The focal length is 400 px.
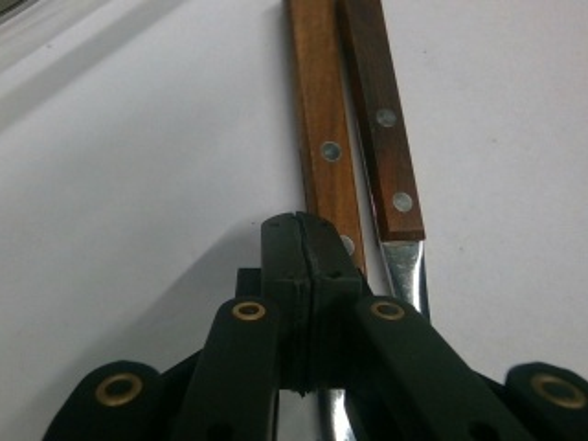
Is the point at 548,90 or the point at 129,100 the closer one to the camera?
the point at 129,100

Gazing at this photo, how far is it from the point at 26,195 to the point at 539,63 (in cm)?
18.1

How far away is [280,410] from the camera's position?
0.092m

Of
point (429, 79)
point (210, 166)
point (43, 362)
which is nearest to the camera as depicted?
point (43, 362)

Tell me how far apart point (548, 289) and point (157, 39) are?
0.484ft

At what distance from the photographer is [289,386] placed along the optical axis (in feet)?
0.259

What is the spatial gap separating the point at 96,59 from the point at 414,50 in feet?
0.357

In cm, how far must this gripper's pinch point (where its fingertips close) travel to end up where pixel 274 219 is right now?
1.0

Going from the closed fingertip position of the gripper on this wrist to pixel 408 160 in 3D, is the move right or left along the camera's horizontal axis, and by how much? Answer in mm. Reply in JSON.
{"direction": "right", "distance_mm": 35}

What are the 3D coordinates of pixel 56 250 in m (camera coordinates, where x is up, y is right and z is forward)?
(-0.008, -0.065, 0.104)

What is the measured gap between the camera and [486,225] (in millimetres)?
132

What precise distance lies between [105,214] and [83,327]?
3.2 centimetres

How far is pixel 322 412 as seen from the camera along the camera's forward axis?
0.090 m

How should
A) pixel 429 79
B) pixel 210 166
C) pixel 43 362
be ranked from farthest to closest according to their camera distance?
1. pixel 429 79
2. pixel 210 166
3. pixel 43 362

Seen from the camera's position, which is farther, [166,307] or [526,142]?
[526,142]

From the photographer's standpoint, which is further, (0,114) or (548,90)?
(548,90)

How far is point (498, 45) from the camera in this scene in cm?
15.4

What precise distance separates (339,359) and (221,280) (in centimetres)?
4.4

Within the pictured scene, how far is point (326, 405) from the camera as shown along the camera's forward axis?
0.091 meters

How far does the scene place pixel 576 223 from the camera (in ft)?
0.454

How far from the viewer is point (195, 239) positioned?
0.112m

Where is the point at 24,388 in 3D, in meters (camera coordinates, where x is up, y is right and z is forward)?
(-0.042, -0.067, 0.093)

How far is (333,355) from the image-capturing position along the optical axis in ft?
0.258

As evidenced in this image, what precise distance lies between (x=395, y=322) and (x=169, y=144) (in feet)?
0.277

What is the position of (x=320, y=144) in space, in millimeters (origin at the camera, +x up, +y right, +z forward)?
(23, 8, 121)

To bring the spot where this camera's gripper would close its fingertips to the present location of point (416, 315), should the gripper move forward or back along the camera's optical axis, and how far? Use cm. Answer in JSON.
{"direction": "back", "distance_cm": 4.2}

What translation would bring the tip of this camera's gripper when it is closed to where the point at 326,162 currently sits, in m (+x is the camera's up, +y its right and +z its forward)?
(0.025, 0.010, 0.006)
